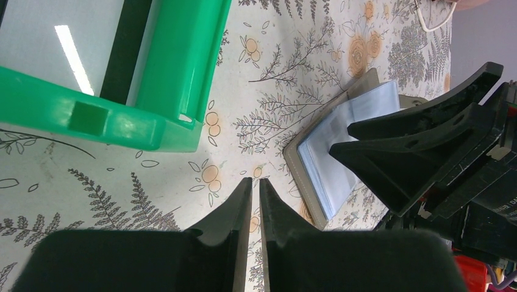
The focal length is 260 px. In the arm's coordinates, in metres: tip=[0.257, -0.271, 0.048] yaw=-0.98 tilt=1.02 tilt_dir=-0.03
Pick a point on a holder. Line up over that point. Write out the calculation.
Holder: at (323, 164)
Going straight down, the gripper lands at: (215, 171)
Offset right in the image ≈ 0.120 m
Offset up in the image ≈ -0.008 m (as if seen from straight overhead; perspective puts the point's pixel above the landing spot)
Image right, in the arm's axes = (cos(yaw), sin(yaw)) = (cos(-0.98), sin(-0.98)) = (0.557, -0.830)
Image up, in the arm's axes = (-sin(yaw), cos(yaw)) = (0.830, 0.557)
Move = offset right × image right + offset up × image up = 0.120 × (0.557, -0.830) + (-0.008) × (0.830, 0.557) = (0.060, -0.104) m
Goal = tip + move = (0.257, -0.271) + (0.060, -0.104) = (0.317, -0.375) m
Length of the move = √(0.060² + (-0.104)²) = 0.120 m
Lined up before moving (within 0.02 m)? 0.120 ≥ 0.02, so no
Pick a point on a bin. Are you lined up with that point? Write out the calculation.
Bin: at (177, 60)
Going straight down, the gripper lands at: (215, 171)
Offset right in the image ≈ -0.045 m
Offset up in the image ≈ 0.060 m
Image right, in the arm's axes = (cos(yaw), sin(yaw)) = (cos(-0.98), sin(-0.98)) = (0.557, -0.830)
Image up, in the arm's axes = (-sin(yaw), cos(yaw)) = (0.830, 0.557)
Move = offset right × image right + offset up × image up = -0.045 × (0.557, -0.830) + 0.060 × (0.830, 0.557) = (0.025, 0.071) m
Goal = tip + move = (0.257, -0.271) + (0.025, 0.071) = (0.282, -0.200) m
Length of the move = √(0.025² + 0.071²) = 0.075 m
Lined up (within 0.02 m)? 0.075 ≥ 0.02, so no
